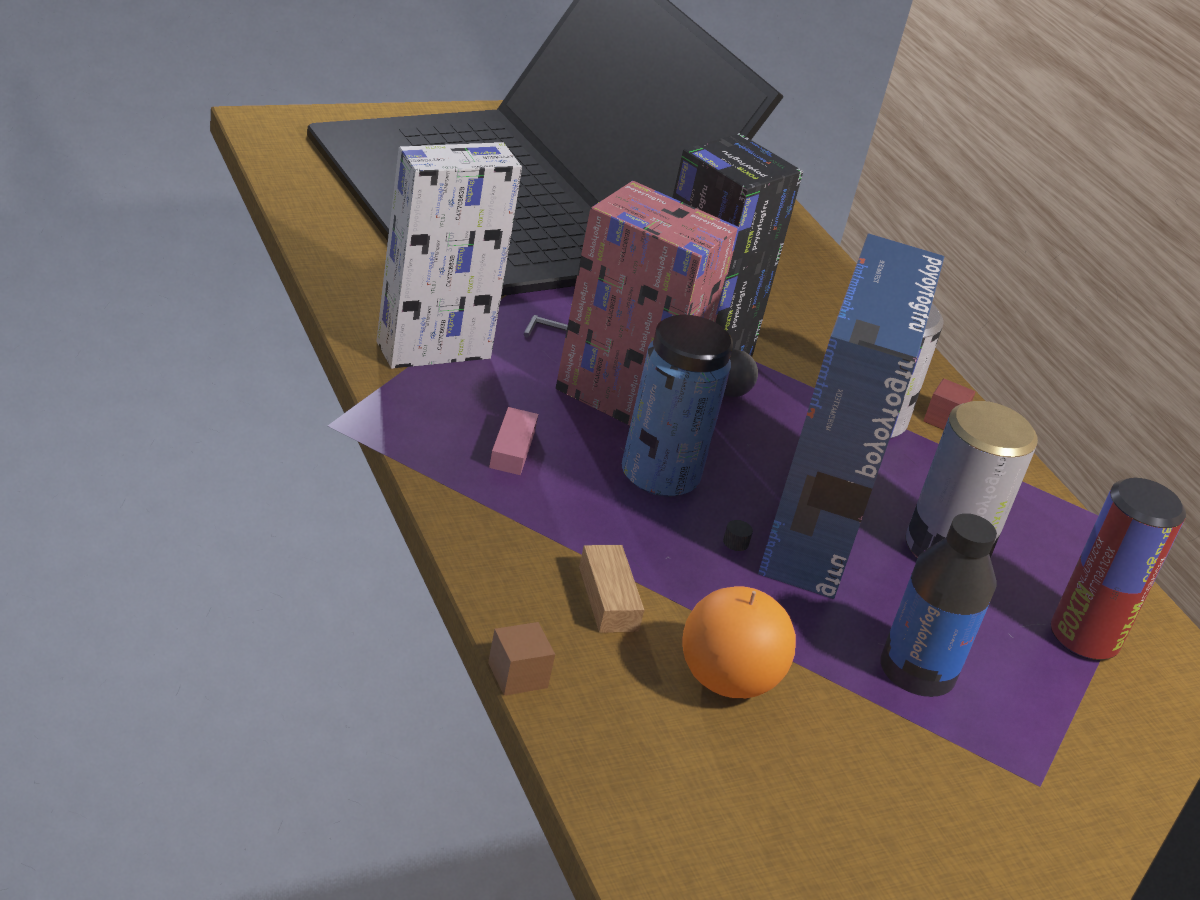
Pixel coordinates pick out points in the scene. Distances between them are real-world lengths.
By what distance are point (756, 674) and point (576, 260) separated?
55.8 cm

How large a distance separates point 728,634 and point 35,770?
1234 mm

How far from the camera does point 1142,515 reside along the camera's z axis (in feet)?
3.745

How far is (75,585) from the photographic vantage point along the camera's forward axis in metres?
2.276

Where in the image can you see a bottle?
(942, 609)

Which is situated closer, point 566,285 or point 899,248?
point 899,248

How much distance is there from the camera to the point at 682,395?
1.223m

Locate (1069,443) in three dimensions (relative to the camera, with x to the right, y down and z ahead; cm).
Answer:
(49.7, -0.7, 177.6)

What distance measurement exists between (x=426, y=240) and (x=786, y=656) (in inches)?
17.31

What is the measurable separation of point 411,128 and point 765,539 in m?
0.646

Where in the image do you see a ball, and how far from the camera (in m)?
[741,374], 1.386 m

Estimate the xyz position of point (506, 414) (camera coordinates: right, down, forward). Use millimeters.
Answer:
(-73, -28, 1307)

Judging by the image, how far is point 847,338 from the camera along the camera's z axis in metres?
1.106

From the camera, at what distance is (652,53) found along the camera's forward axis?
1.610 metres

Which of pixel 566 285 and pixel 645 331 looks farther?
pixel 566 285

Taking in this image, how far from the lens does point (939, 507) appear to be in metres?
1.241

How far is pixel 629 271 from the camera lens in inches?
50.52

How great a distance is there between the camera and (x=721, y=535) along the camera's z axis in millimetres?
1260

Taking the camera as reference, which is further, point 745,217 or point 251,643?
point 251,643
